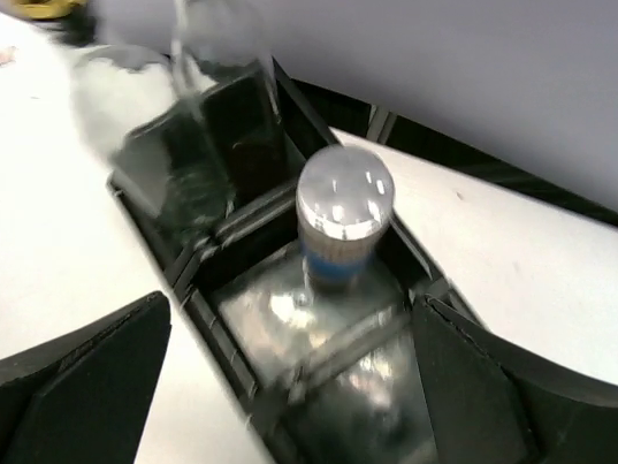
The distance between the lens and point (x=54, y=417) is 8.1 centimeters.
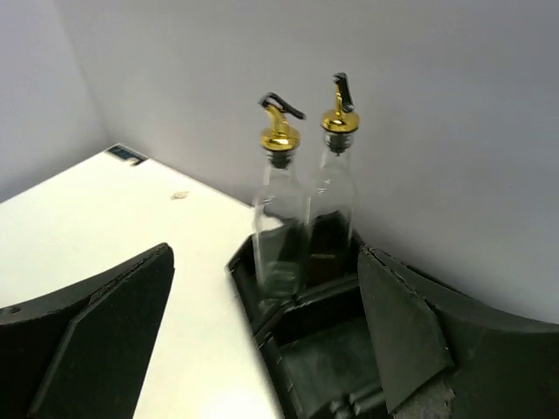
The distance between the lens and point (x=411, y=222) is 49.5 centimeters.
